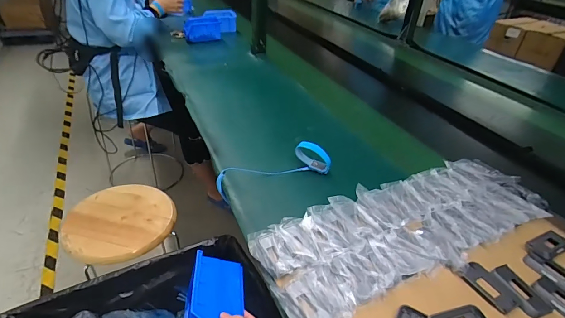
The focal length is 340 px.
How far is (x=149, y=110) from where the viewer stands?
136.5 cm

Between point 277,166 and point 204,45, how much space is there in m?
0.837

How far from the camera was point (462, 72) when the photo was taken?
4.262 feet

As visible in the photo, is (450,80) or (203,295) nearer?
(203,295)

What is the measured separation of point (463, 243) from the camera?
1.742 ft

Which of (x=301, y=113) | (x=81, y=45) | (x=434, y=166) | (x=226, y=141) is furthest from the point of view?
(x=81, y=45)

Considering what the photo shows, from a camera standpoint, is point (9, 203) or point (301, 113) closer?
point (301, 113)

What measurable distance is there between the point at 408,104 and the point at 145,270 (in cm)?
108.5

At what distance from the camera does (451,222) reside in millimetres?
572

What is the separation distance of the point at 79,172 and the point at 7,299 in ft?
2.331

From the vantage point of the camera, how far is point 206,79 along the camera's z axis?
106.2 cm

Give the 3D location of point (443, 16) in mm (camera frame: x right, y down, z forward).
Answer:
(959, -851, 2082)

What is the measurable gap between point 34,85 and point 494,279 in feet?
9.322

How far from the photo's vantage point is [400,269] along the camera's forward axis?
47.6 cm

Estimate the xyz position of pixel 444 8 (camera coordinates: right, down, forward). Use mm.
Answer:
(971, -903, 2098)

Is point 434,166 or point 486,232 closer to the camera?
point 486,232

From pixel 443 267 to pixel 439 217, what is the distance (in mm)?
107

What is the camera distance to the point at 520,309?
456mm

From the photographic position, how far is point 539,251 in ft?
1.710

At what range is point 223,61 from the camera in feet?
3.946

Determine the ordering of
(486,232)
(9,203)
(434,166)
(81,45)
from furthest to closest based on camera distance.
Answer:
(9,203) > (81,45) > (434,166) > (486,232)

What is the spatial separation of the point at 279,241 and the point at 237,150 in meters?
0.289

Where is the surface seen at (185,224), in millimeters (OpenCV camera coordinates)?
(-500, 333, 1702)
